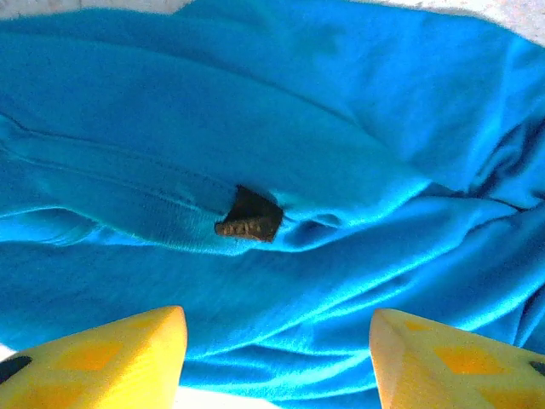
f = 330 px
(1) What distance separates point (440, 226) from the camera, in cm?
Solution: 17.8cm
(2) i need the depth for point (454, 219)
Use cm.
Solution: 18.2cm
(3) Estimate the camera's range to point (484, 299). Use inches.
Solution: 7.9in
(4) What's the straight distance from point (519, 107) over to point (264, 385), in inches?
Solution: 9.3in
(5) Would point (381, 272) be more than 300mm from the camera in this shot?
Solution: no
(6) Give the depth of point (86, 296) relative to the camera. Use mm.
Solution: 135mm
